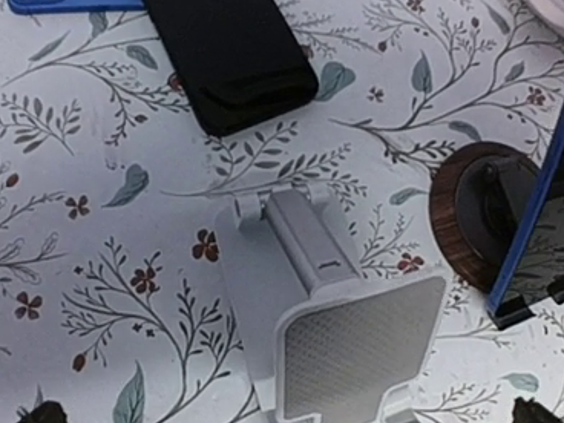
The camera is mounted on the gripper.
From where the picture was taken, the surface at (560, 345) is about 11 in away.
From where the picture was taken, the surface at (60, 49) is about 11 in away.
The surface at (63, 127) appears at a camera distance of 10 in.
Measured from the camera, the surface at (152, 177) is 10 in away.
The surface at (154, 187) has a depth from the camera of 10 in.
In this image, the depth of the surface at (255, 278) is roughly 10 in.
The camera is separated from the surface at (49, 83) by 10 in.
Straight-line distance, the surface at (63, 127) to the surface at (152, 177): 2 in.
